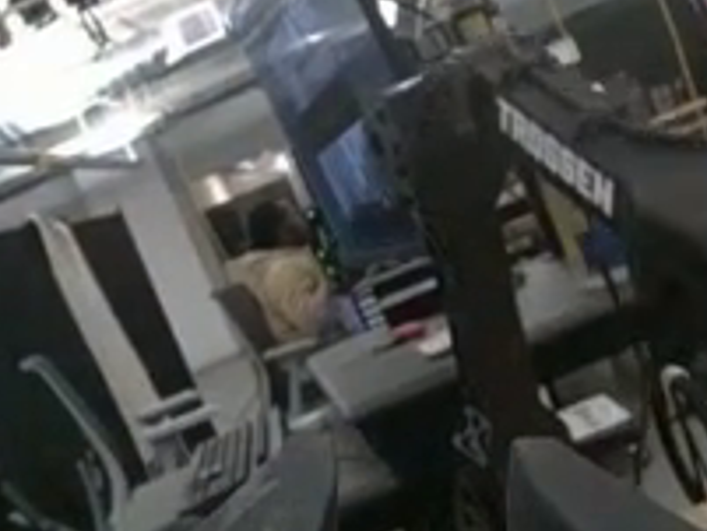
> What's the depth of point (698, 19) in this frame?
5.09m
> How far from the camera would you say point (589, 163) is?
0.53m
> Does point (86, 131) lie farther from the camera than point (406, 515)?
yep
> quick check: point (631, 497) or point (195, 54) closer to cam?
point (631, 497)
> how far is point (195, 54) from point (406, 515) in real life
4.29m
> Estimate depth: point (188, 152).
5.27m
